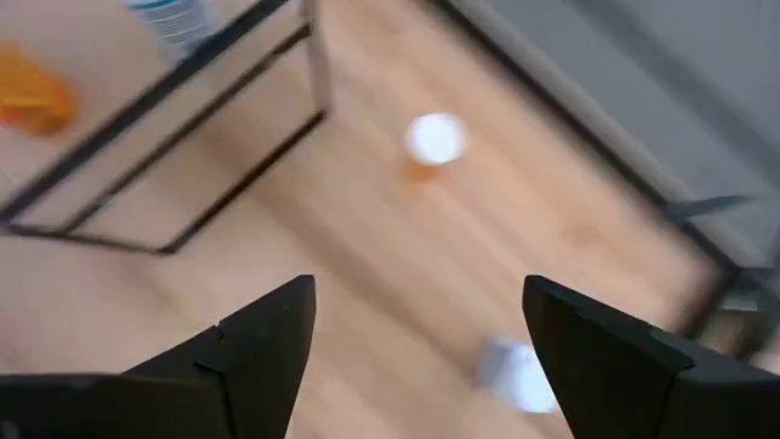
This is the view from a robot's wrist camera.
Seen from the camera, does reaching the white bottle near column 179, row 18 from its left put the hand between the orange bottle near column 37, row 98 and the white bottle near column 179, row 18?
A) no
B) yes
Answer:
B
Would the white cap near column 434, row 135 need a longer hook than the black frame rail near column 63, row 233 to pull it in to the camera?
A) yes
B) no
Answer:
A
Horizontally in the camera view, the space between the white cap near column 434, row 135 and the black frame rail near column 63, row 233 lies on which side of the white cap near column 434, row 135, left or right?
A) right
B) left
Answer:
B
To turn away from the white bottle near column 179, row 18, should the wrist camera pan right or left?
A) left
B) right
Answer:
B
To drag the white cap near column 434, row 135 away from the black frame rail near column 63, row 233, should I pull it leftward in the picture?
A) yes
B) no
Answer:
B
